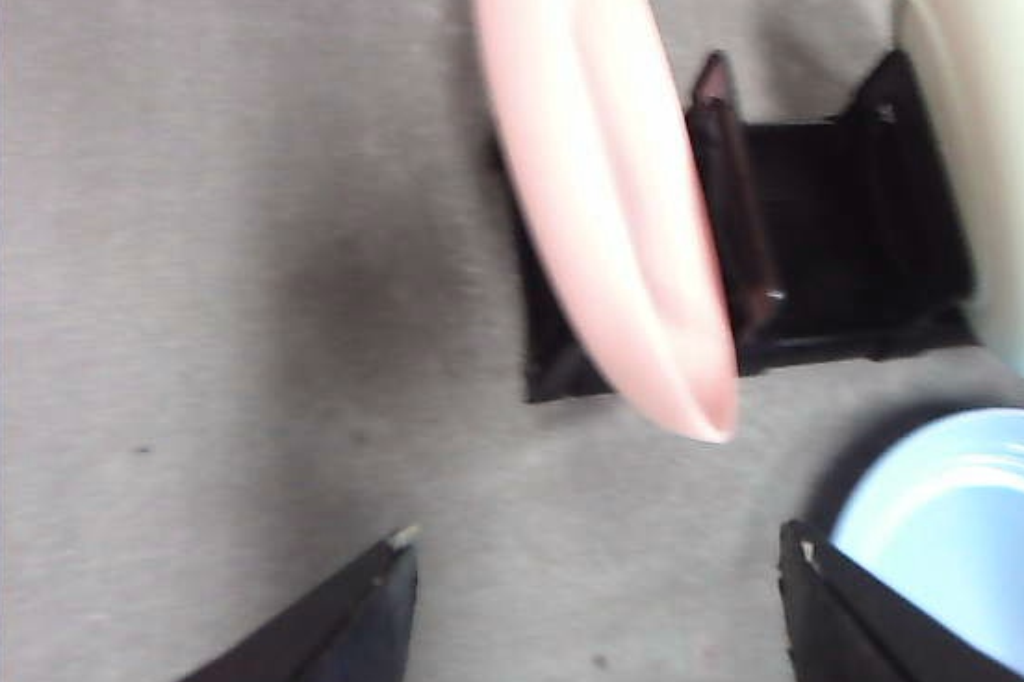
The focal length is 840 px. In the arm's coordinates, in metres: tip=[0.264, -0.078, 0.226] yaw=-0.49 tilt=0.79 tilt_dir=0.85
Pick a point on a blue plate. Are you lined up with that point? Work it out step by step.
Blue plate: pixel (1013, 523)
Going straight down, the gripper lands at: (477, 650)
Error right in the picture ≈ 0.233 m
Error up in the picture ≈ 0.055 m
Picture right, in the arm's axes = (cos(yaw), sin(yaw)) = (cos(-0.49), sin(-0.49)) = (0.882, -0.471)
Picture up, in the arm's axes = (-sin(yaw), cos(yaw)) = (0.471, 0.882)
Move = error right × picture right + error up × picture up = 0.233 × (0.882, -0.471) + 0.055 × (0.471, 0.882) = (0.231, -0.061) m
Goal = tip + move = (0.264, -0.078) + (0.231, -0.061) = (0.495, -0.139) m
Length of the move = √(0.231² + (-0.061)²) = 0.239 m
Lined up (within 0.02 m)? 0.239 ≥ 0.02, so no
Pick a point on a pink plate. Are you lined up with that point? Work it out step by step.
Pink plate: pixel (576, 65)
Going straight down, the gripper lands at: (477, 650)
Error right in the picture ≈ -0.002 m
Error up in the picture ≈ 0.103 m
Picture right, in the arm's axes = (cos(yaw), sin(yaw)) = (cos(-0.49), sin(-0.49)) = (0.882, -0.471)
Picture up, in the arm's axes = (-sin(yaw), cos(yaw)) = (0.471, 0.882)
Move = error right × picture right + error up × picture up = -0.002 × (0.882, -0.471) + 0.103 × (0.471, 0.882) = (0.047, 0.092) m
Goal = tip + move = (0.264, -0.078) + (0.047, 0.092) = (0.311, 0.014) m
Length of the move = √(0.047² + 0.092²) = 0.103 m
Lined up (within 0.02 m)? 0.103 ≥ 0.02, so no
